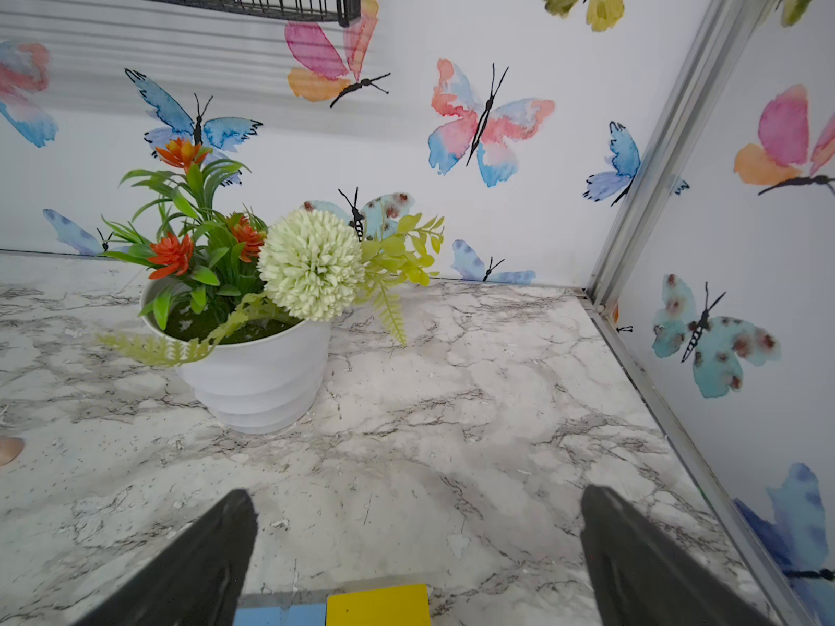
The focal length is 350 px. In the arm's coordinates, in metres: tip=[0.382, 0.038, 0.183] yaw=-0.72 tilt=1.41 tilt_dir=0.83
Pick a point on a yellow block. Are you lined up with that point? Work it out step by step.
Yellow block: at (378, 602)
Spot straight below the gripper: below the picture
Offset right in the picture ≈ -0.004 m
Offset up in the picture ≈ 0.027 m
Picture right, in the arm's axes = (cos(yaw), sin(yaw)) = (cos(-0.72), sin(-0.72)) = (0.752, -0.659)
Picture up, in the arm's axes = (-sin(yaw), cos(yaw)) = (0.659, 0.752)
Move = offset right × picture right + offset up × picture up = -0.004 × (0.752, -0.659) + 0.027 × (0.659, 0.752) = (0.015, 0.023) m
Target = tip + move = (0.382, 0.038) + (0.015, 0.023) = (0.397, 0.061) m
Distance to move = √(0.015² + 0.023²) = 0.027 m
Lined up (within 0.02 m)? 0.027 ≥ 0.02, so no
